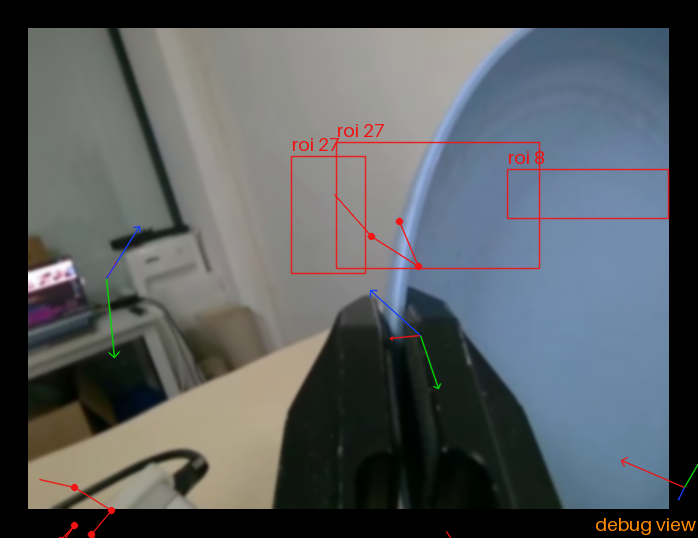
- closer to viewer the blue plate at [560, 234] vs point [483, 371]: point [483, 371]
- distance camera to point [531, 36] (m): 0.112
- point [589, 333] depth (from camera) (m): 0.142
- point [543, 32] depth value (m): 0.113
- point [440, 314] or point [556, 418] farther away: point [556, 418]
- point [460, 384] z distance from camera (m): 0.067
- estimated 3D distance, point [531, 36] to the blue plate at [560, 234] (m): 0.056
